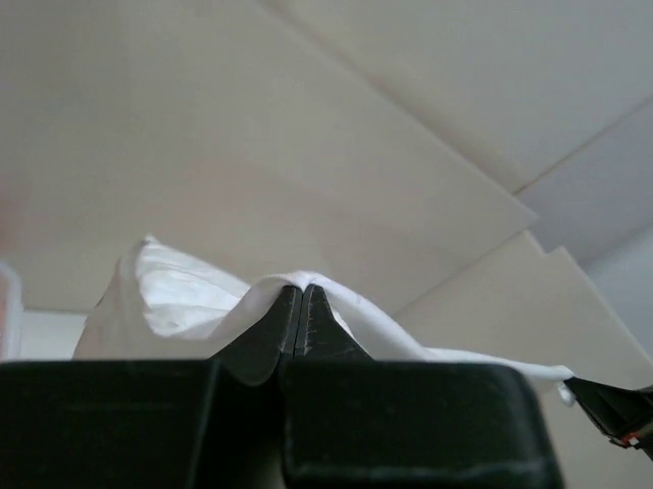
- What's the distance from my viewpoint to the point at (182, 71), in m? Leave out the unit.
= 0.390
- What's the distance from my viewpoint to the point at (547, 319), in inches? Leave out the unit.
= 32.4
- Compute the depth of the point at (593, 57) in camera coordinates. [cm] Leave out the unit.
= 58.5
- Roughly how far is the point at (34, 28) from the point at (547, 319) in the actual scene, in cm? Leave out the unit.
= 92.5
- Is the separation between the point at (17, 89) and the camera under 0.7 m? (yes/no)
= Yes
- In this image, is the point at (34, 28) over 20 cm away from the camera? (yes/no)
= Yes
